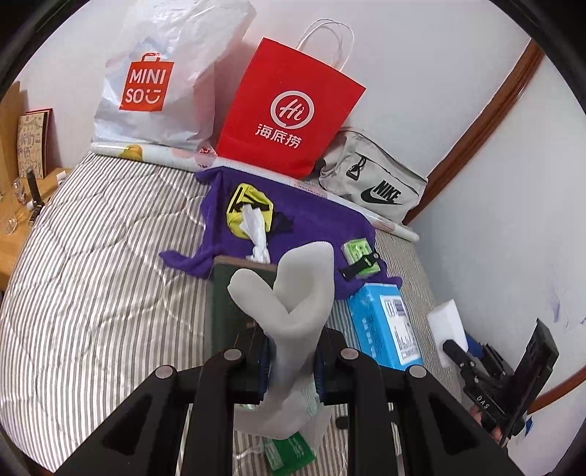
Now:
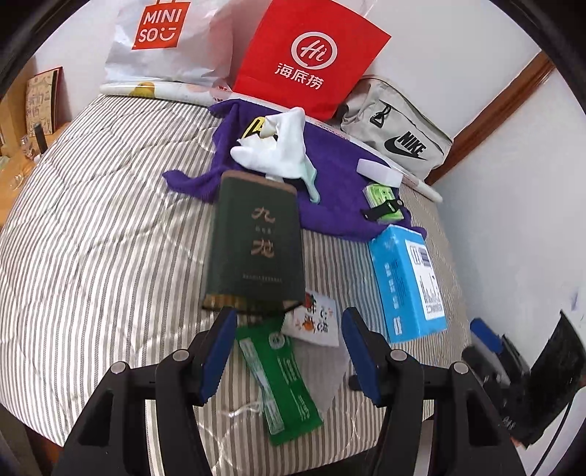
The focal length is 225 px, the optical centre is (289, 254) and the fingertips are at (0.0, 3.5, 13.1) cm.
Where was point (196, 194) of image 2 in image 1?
[191, 273]
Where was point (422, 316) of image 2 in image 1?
[398, 362]
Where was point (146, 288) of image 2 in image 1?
[156, 358]
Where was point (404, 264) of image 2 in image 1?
[379, 319]
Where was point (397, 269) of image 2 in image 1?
[373, 323]
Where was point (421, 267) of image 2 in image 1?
[395, 318]
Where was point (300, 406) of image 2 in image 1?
[295, 446]
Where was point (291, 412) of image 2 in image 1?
[288, 451]
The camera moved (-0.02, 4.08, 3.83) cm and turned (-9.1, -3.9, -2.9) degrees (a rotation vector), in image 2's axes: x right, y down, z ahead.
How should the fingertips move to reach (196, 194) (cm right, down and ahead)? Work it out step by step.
Same point in image 1: (191, 273)
Lens distortion: too large to triangulate
Depth by eye ≈ 21.9 cm
Right of the camera ≈ -9.9 cm
Down from the camera ≈ -6.3 cm
Offset = (right, down, depth) - fingertips = (-9.9, -6.3, 21.9) - (0.0, 3.5, 13.1) = (-9.9, -9.8, 8.8) cm
Would closing now pinch that exact spot? no
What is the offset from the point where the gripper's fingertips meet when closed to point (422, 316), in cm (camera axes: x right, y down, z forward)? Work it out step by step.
Same point in image 1: (398, 362)
Lens distortion: too large to triangulate
Depth by eye ≈ 23.6 cm
Right of the camera ≈ 16.6 cm
Down from the camera ≈ 7.8 cm
Offset = (right, down, depth) - fingertips = (16.6, 7.8, 23.6) - (0.0, 3.5, 13.1) = (16.6, 4.3, 10.5) cm
Would closing now pinch that exact spot? no
